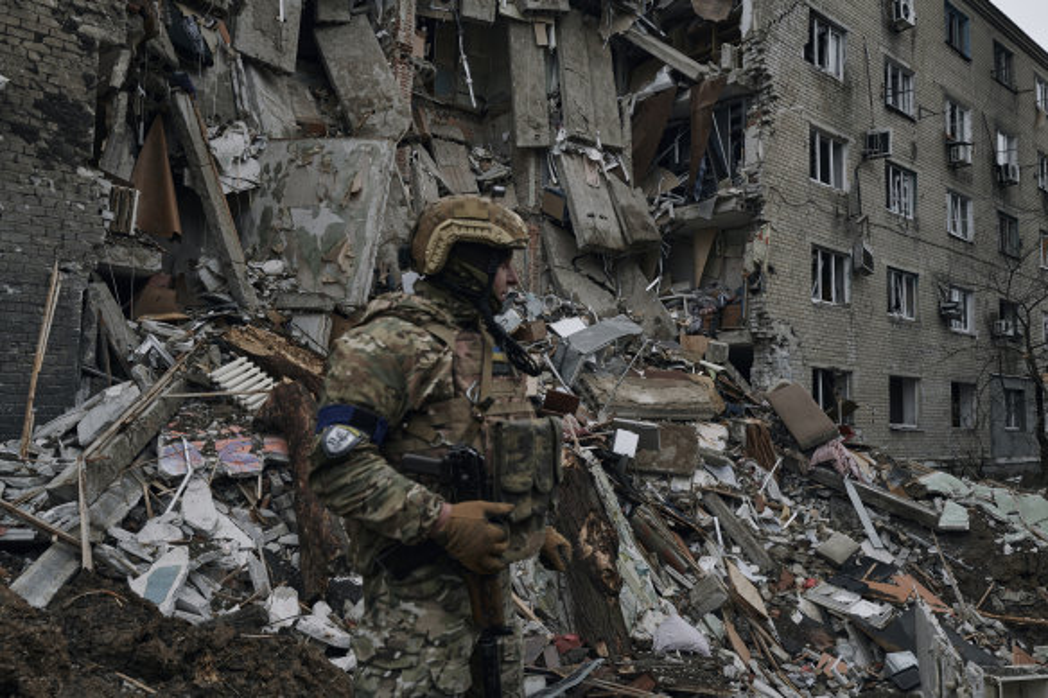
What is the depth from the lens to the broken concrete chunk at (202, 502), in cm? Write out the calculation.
Edges: (191, 478), (211, 534)
Actual size across the line of sight ≈ 38.4 cm
Apparent size = √((211 − 191)² + (534 − 478)²) = 59 px
Focal length ≈ 720 px
Depth = focal length × actual size / apparent size = 720 × 38.4 / 59 = 468.6 cm
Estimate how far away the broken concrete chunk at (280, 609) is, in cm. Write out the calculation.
Edges: (278, 586), (278, 630)
Actual size across the line of sight ≈ 24.4 cm
Apparent size = 630 − 586 = 44 px
Depth = focal length × actual size / apparent size = 720 × 24.4 / 44 = 399.3 cm
